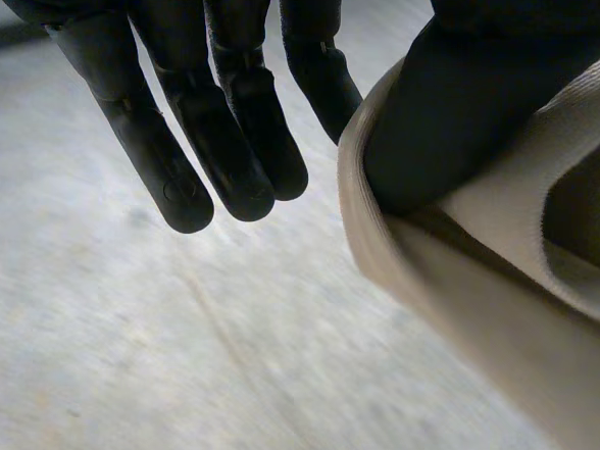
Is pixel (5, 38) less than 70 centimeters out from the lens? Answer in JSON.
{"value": false}

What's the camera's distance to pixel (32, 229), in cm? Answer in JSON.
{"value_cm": 82.3}

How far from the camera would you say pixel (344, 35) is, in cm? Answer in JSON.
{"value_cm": 127.5}

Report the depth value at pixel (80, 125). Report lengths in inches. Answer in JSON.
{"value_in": 39.2}

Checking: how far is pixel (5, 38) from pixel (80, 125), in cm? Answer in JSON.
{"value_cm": 46.4}

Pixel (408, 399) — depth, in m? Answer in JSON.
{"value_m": 0.703}

